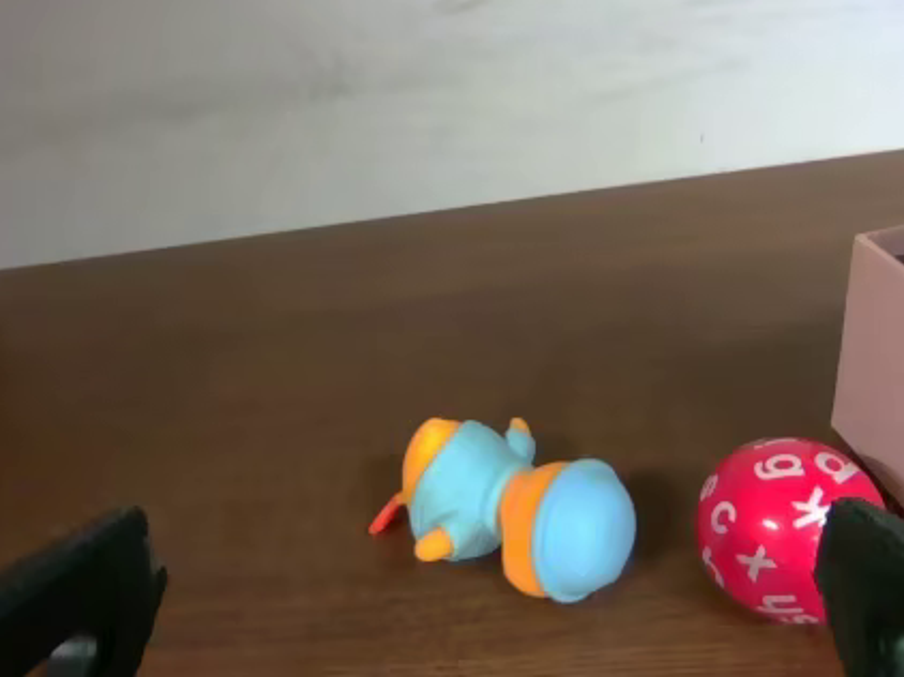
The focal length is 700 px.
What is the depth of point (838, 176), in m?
0.561
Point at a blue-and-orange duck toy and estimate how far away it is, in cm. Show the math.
Pixel: (485, 502)
Opposite edges: (405, 458), (623, 561)
Size in the image = √((623 − 405)² + (561 − 458)²) = 241 px
Real size ≈ 10.1 cm
Depth = focal length × real size ÷ size in the image = 700 × 10.1 ÷ 241 = 29.3 cm
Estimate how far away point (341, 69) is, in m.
0.572
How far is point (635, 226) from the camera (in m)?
0.542
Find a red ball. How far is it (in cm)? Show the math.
Pixel: (776, 485)
Opposite edges: (738, 601), (819, 444)
Size in the image = √((819 − 738)² + (601 − 444)²) = 177 px
Real size ≈ 6.2 cm
Depth = focal length × real size ÷ size in the image = 700 × 6.2 ÷ 177 = 24.5 cm
